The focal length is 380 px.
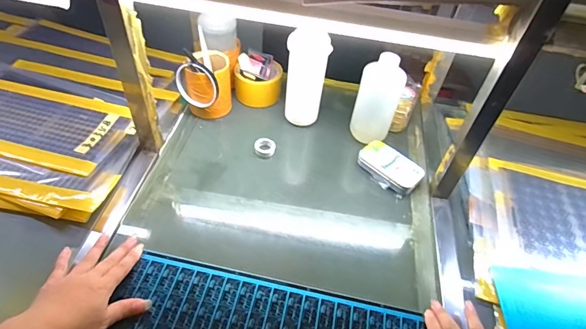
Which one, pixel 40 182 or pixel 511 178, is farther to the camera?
pixel 511 178

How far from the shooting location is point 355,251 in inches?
22.03

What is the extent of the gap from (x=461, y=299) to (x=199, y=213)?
1.740ft

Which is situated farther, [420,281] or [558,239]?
[558,239]

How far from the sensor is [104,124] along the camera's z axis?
25.87 inches

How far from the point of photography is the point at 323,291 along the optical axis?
0.512 metres

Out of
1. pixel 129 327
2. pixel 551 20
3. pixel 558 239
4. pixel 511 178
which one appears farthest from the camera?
pixel 511 178

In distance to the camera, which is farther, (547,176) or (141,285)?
(547,176)

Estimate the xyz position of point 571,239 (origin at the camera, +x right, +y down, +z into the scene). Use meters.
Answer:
(0.440, 0.119, 0.598)

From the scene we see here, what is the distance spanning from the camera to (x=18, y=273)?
0.515m

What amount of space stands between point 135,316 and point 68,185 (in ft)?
0.760

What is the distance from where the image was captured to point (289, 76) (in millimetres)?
675

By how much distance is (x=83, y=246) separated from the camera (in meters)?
0.513

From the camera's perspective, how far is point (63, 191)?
1.781 feet

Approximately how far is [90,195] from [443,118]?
0.661 meters

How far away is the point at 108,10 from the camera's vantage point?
47.0 cm

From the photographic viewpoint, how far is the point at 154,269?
0.510 m

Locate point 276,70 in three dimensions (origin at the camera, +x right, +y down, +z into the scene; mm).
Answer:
(-34, -191, 768)

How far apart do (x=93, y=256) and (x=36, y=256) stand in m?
0.097

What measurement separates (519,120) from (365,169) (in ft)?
1.290

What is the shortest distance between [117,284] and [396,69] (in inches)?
20.24

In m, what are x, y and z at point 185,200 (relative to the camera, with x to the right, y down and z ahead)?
(-0.174, 0.058, 0.613)

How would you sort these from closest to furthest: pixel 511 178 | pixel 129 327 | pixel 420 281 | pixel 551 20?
pixel 551 20
pixel 129 327
pixel 420 281
pixel 511 178
